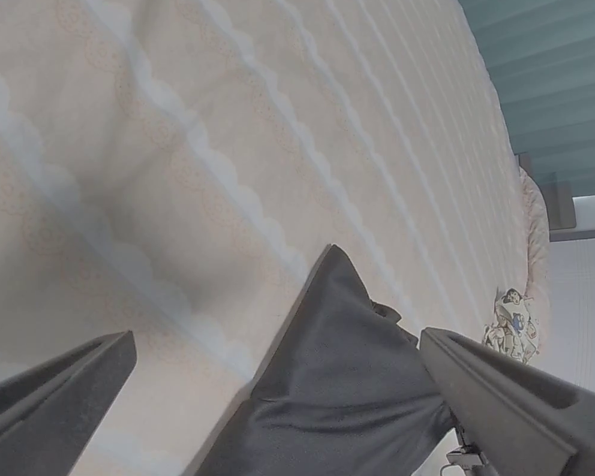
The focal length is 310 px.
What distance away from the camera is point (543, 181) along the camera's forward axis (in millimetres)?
1579

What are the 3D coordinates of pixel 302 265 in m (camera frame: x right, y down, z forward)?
(0.004, 0.020, 0.232)

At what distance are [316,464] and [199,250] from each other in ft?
0.621

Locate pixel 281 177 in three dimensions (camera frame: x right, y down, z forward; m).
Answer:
(-0.011, -0.043, 0.218)

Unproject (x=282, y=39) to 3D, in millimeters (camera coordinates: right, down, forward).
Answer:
(-10, -159, 220)

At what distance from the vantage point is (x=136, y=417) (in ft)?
0.467

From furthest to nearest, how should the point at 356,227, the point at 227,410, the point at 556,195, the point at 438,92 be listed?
the point at 556,195, the point at 438,92, the point at 356,227, the point at 227,410

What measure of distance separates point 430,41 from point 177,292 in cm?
61.6

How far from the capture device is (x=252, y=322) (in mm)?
199

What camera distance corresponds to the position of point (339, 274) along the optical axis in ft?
0.794

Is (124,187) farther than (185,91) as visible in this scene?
No

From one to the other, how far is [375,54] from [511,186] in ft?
3.166

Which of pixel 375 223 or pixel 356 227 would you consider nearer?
pixel 356 227

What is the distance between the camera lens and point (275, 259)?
21.3 cm

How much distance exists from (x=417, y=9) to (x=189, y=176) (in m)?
0.588

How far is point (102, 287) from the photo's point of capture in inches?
5.27

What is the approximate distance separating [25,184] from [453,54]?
32.33 inches

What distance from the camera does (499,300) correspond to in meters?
0.704

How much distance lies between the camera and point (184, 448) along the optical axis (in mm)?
161

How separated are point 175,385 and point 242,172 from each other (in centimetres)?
13.2

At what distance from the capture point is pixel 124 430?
137 millimetres

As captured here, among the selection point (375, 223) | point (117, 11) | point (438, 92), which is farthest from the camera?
point (438, 92)

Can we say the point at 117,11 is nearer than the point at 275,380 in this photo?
Yes
